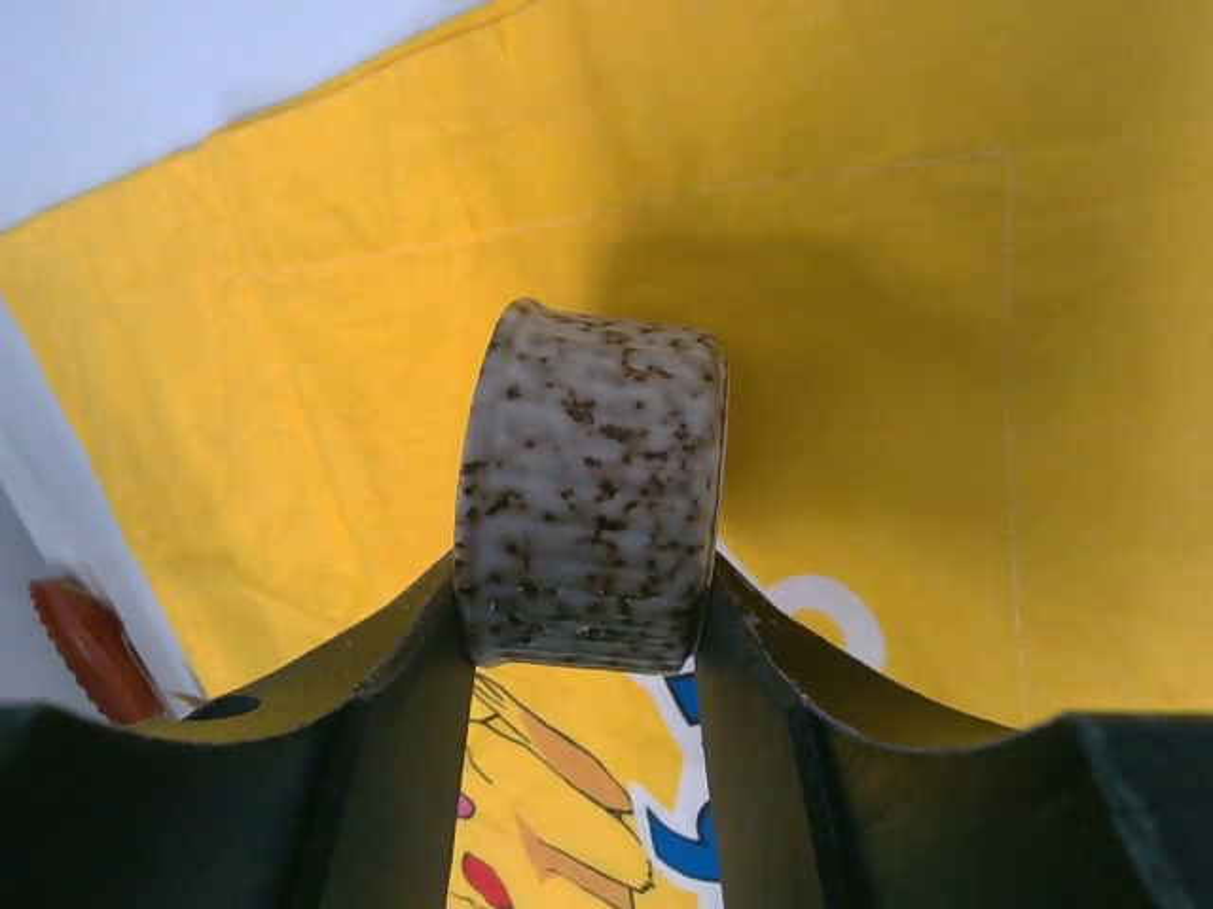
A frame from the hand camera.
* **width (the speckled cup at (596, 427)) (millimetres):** 41
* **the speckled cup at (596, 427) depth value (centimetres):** 12
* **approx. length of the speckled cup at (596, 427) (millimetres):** 62
